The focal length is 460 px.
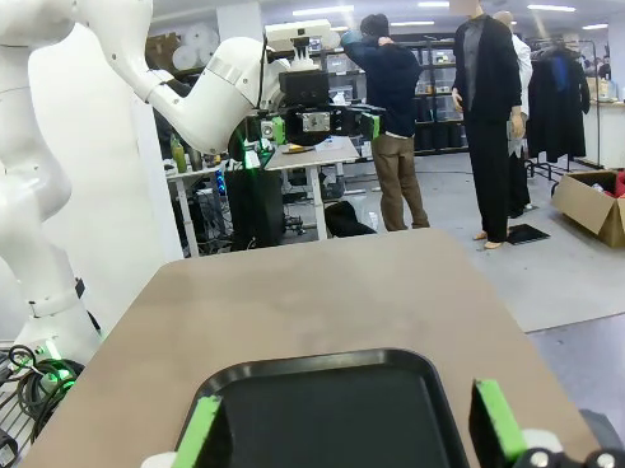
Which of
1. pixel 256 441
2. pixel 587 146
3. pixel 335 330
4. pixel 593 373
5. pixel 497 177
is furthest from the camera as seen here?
pixel 587 146

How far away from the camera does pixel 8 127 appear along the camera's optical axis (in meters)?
0.65

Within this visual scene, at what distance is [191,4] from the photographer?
17.116 feet

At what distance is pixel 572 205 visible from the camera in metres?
3.30

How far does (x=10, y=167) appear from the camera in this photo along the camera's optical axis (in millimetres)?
694

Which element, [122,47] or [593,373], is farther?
[593,373]

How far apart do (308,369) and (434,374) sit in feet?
0.49

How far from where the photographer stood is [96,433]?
43.6 centimetres

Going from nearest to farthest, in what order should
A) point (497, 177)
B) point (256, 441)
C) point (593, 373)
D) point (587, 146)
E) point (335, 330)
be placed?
point (256, 441), point (335, 330), point (593, 373), point (497, 177), point (587, 146)

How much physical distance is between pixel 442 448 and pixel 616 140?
5493mm

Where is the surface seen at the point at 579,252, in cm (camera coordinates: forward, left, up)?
(282.5, -183.5, -10.9)

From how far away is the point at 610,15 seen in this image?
5075 millimetres

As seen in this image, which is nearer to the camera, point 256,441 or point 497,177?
point 256,441

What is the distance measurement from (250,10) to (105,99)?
4.37m

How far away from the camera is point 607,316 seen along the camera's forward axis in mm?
2043

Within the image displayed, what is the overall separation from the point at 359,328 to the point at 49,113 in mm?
1657

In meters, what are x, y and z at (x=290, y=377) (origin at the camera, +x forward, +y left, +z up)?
(0.489, 0.023, -0.156)

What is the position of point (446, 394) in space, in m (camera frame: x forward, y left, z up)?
(0.420, -0.131, -0.155)

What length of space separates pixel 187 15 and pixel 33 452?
20.120 ft

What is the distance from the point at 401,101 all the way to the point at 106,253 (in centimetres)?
207.6

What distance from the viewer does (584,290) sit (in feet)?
7.62

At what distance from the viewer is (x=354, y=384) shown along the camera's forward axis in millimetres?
452
